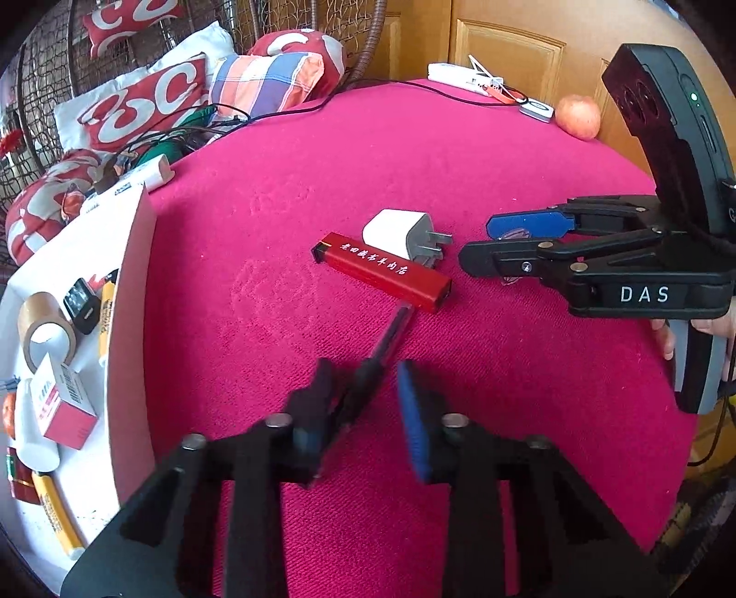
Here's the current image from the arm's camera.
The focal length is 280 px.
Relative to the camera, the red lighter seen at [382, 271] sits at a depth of 13.7 centimeters.
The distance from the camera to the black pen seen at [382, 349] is 13.2 centimeters.
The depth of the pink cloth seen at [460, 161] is 23.8 centimeters.
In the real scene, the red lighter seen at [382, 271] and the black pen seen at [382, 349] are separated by 3.8 centimeters, point to point.
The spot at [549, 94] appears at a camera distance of 34.6 centimeters.
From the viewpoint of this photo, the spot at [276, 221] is 19.2 centimeters away.
